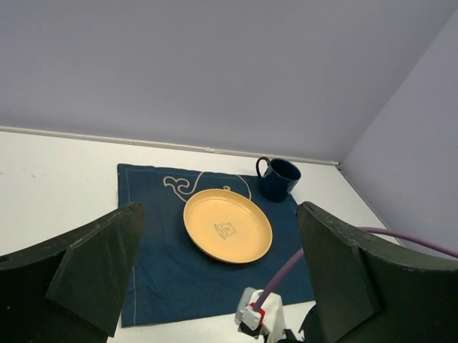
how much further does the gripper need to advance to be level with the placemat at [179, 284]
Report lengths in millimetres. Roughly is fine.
75 millimeters

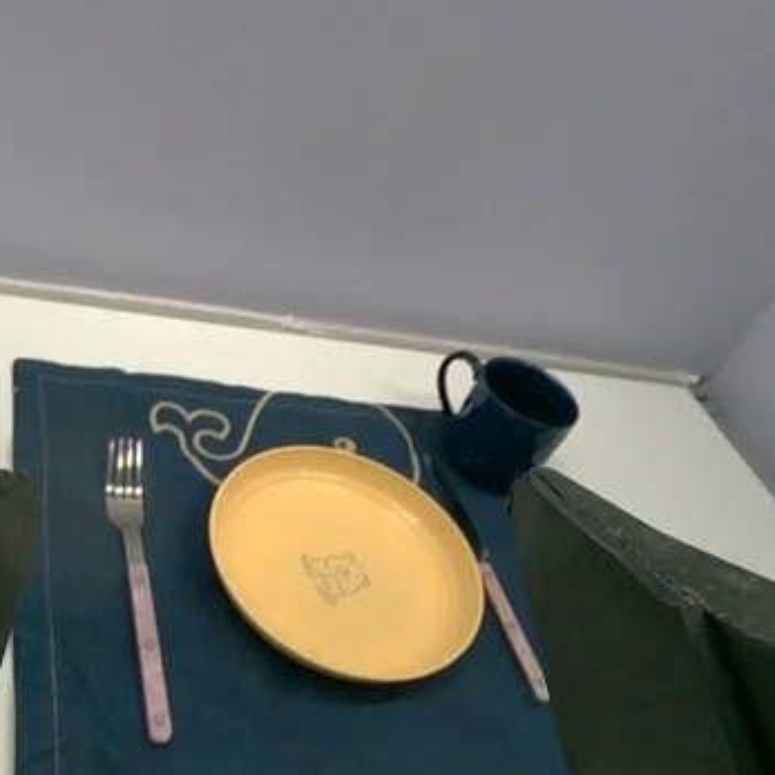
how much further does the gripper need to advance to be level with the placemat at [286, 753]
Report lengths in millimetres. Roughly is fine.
68 millimeters

